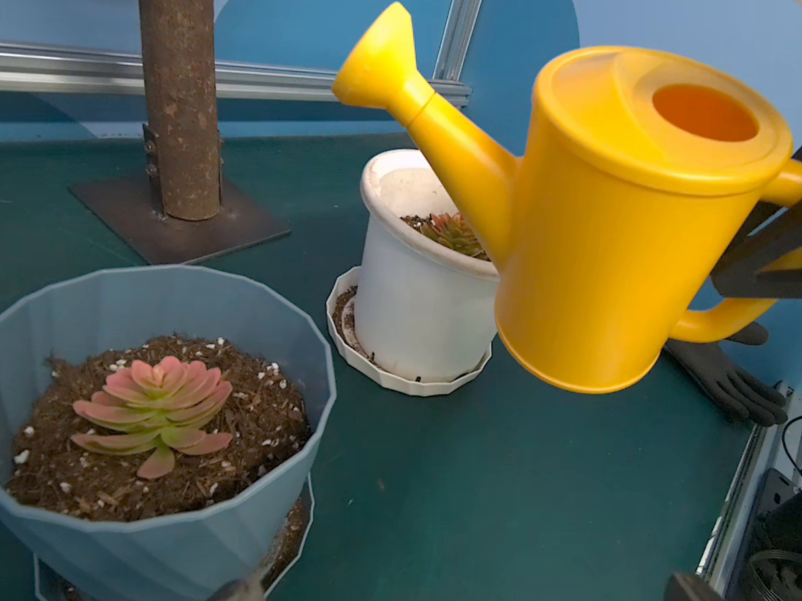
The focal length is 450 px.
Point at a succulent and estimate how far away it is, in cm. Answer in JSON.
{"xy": [154, 403], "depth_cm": 20.3}
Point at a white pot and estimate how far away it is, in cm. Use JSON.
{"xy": [423, 302], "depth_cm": 33.8}
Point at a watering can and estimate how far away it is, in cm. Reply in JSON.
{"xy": [606, 219], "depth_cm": 15.1}
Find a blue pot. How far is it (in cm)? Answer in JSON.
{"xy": [158, 563], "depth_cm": 16.9}
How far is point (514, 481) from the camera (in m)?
0.368
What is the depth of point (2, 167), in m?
0.406
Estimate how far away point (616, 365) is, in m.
0.194
